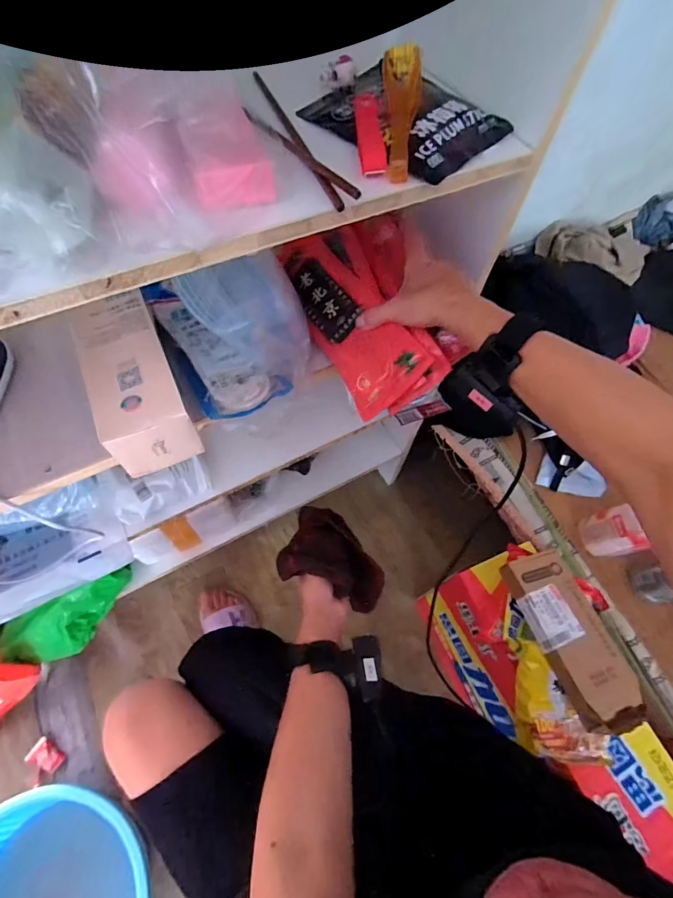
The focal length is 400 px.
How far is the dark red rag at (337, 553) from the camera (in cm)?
56.7
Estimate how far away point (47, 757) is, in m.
0.767
